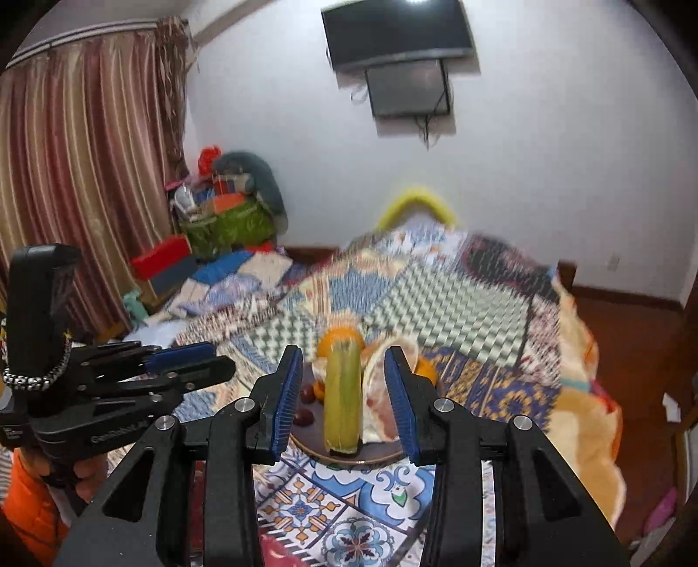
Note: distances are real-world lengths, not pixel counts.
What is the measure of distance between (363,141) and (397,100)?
323 mm

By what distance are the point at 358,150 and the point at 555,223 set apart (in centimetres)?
114.7

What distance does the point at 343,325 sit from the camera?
45.5 cm

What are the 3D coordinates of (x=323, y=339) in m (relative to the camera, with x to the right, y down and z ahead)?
(-0.022, 0.063, 0.342)

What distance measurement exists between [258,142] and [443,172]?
3.875 feet

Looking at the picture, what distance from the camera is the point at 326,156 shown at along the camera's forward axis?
1.44m

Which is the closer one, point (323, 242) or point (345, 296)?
point (345, 296)

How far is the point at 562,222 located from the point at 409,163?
0.89 m

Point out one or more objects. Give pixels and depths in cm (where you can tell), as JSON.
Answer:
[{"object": "plate", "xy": [374, 453], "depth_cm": 23.0}, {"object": "wall-mounted television", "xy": [398, 37]}, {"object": "long green-yellow fruit", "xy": [342, 405], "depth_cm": 23.9}]

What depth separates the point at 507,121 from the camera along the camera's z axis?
3.006ft

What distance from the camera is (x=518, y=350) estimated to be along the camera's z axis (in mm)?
329

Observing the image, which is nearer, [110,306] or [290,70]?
[290,70]

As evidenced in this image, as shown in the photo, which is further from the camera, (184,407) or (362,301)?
(362,301)

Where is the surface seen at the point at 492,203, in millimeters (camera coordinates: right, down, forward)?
(779, -445, 1182)

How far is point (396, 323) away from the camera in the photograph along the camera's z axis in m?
0.44

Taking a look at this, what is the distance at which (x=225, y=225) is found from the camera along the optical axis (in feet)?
4.84

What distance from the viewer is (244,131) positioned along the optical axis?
1543 millimetres

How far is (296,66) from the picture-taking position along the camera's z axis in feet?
3.83
